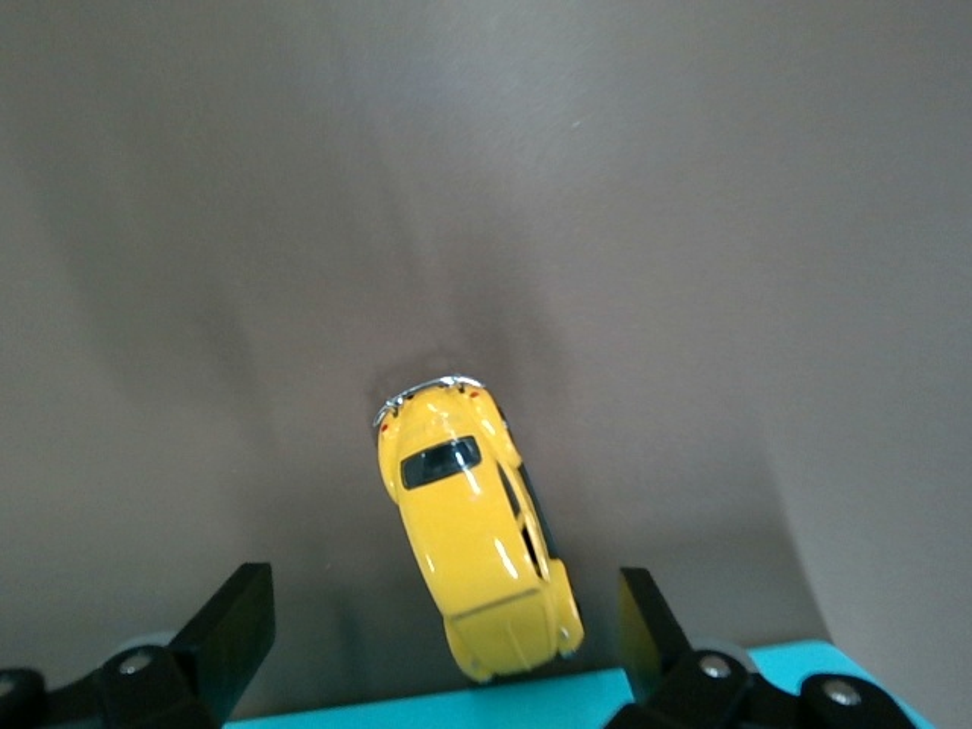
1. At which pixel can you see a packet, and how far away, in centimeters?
not found
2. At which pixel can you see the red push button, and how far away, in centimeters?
not found
